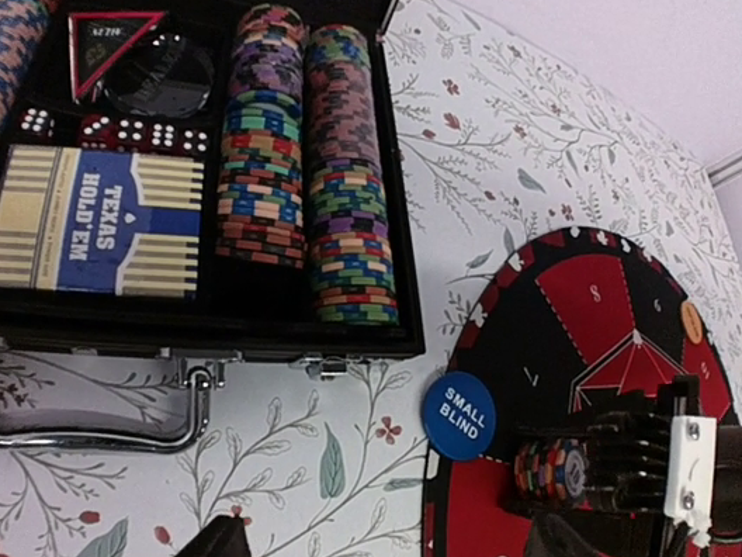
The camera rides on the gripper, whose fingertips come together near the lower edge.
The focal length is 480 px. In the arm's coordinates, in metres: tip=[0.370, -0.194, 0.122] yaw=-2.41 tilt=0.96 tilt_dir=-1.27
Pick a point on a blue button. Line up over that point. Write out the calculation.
Blue button: pixel (457, 407)
Where the gripper would land: (248, 509)
Error right in the picture ≈ 0.109 m
Error up in the picture ≈ 0.055 m
Picture right, in the arm's axes = (cos(yaw), sin(yaw)) = (cos(-2.41), sin(-2.41)) = (-0.744, -0.668)
Picture up, in the arm's axes = (-sin(yaw), cos(yaw)) = (0.668, -0.744)
Move = error right × picture right + error up × picture up = 0.109 × (-0.744, -0.668) + 0.055 × (0.668, -0.744) = (-0.044, -0.114) m
New position = tip + move = (0.370, -0.194) + (-0.044, -0.114) = (0.326, -0.308) m
Length of the move = √((-0.044)² + (-0.114)²) = 0.122 m
Already lined up (within 0.02 m)? 0.122 ≥ 0.02, so no
